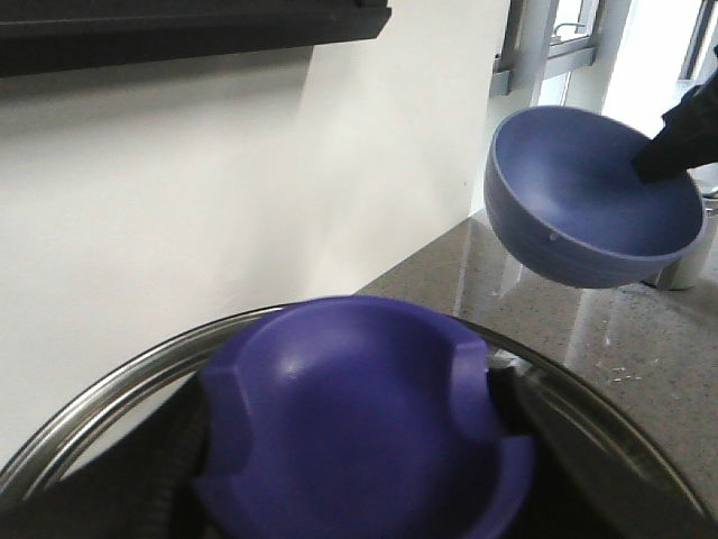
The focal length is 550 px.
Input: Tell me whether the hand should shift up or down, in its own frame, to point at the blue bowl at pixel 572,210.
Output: Down
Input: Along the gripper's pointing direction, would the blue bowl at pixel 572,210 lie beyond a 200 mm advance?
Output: Yes
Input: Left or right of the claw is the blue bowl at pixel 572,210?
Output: Right
